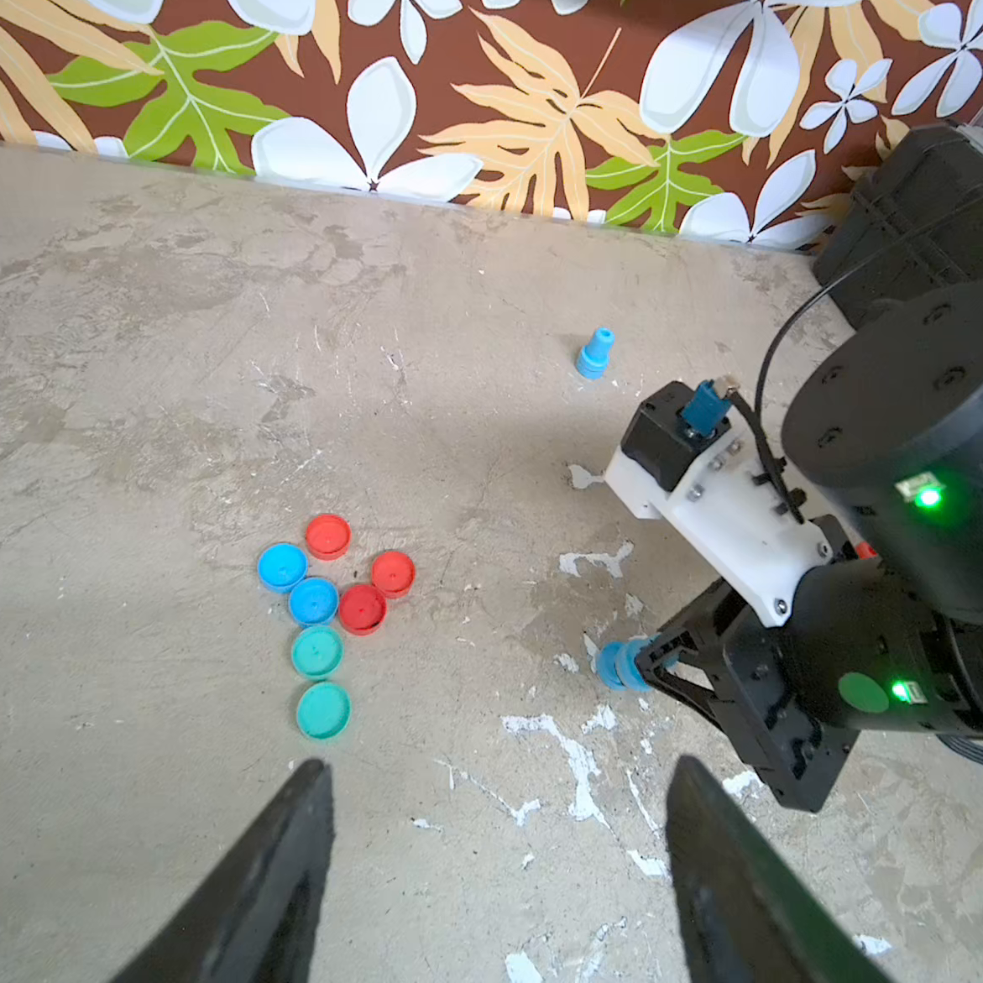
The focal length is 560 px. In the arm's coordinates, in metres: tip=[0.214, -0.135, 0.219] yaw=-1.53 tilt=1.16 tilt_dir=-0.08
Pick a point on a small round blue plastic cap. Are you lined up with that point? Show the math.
Small round blue plastic cap: pixel (280, 565)
Where the gripper would land if lowered straight down: (379, 891)
Offset right in the picture ~ -0.076 m
Offset up in the picture ~ 0.141 m
Picture right, in the arm's axes = (cos(yaw), sin(yaw)) = (cos(-1.53), sin(-1.53)) = (0.041, -0.999)
Picture up, in the arm's axes = (-sin(yaw), cos(yaw)) = (0.999, 0.041)
Move = offset right * picture right + offset up * picture up = -0.076 * (0.041, -0.999) + 0.141 * (0.999, 0.041) = (0.138, 0.082) m
Goal = tip + move = (0.214, -0.135) + (0.138, 0.082) = (0.352, -0.053) m
Distance to move = sqrt(0.138**2 + 0.082**2) = 0.161 m
Lined up (within 0.02 m)? 0.161 >= 0.02, so no
